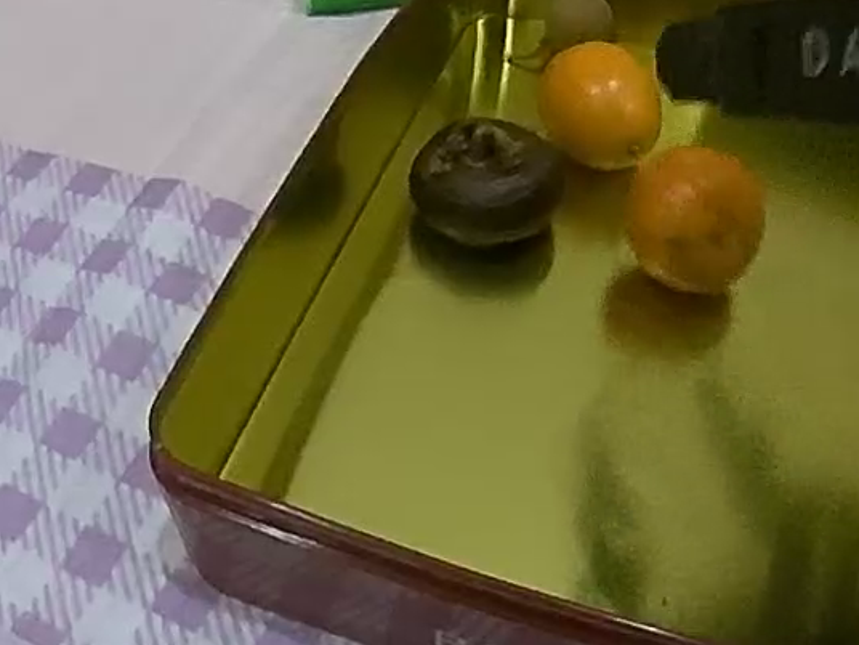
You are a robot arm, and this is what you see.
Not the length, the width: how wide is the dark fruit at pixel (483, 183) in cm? 4.3 centimeters.
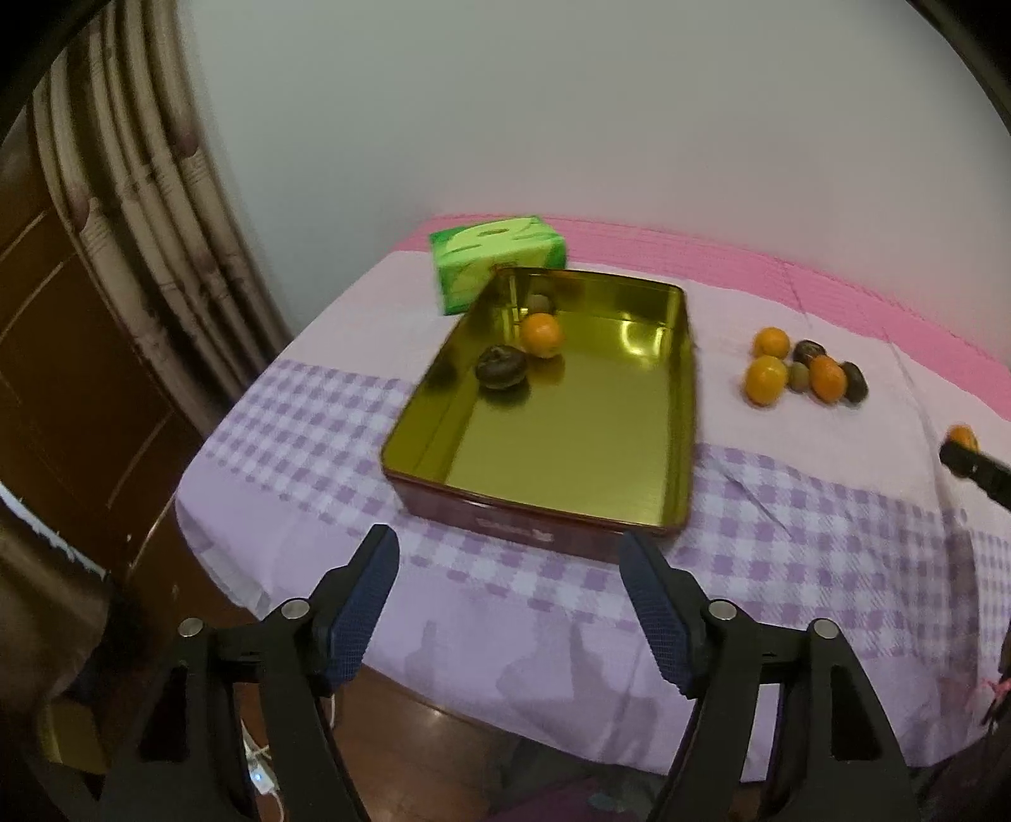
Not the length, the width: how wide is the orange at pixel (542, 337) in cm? 3.7 centimeters.
